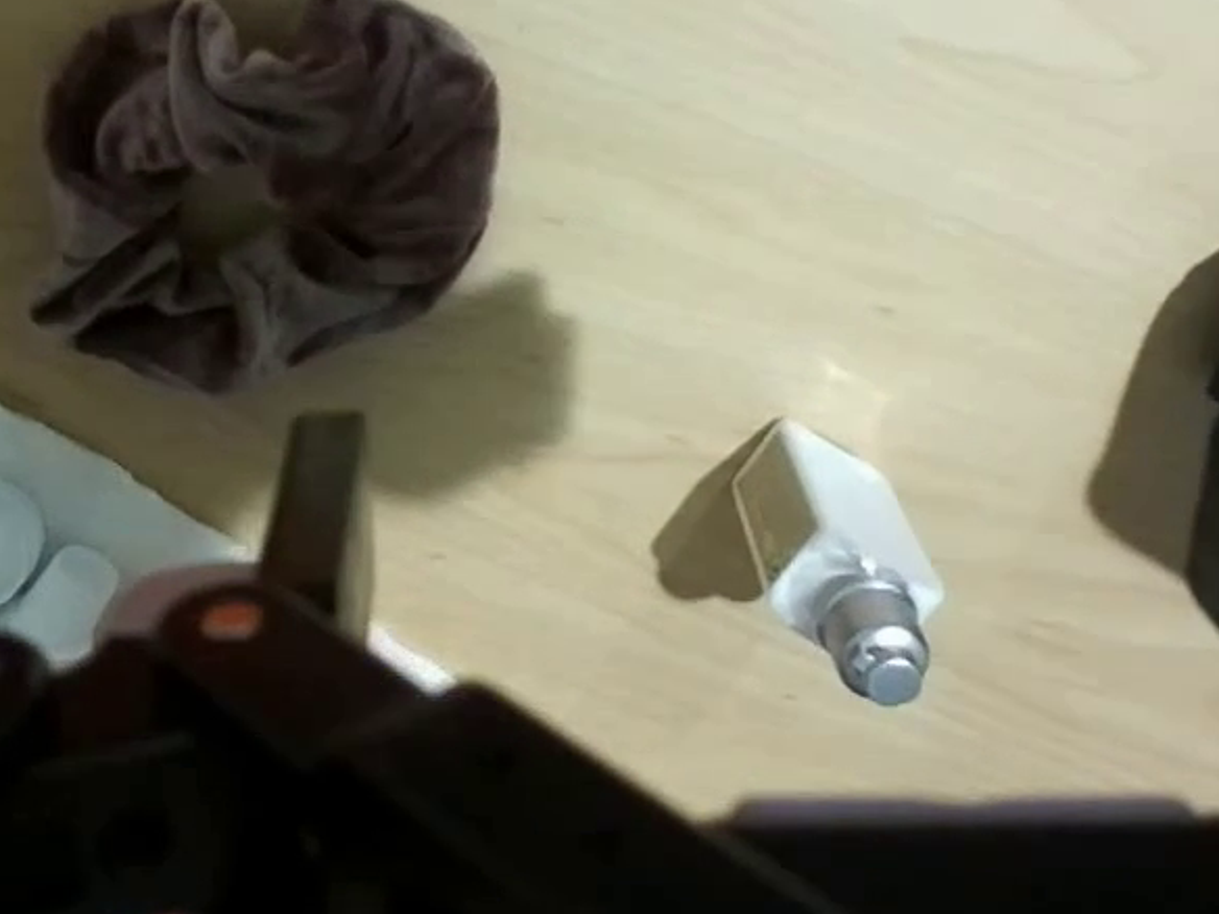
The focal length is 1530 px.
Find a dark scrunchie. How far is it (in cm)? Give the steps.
Location: (268, 170)
Endpoints: (51, 176), (491, 200)
Span in pixels = √((491 − 51)² + (200 − 176)²) = 441 px
Physical span ≈ 8.8 cm
Distance = focal length × physical span ÷ span in pixels = 1530 × 8.8 ÷ 441 = 30.5 cm
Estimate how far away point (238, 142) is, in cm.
28.8
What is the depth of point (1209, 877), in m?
0.091
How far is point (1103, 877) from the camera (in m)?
0.091
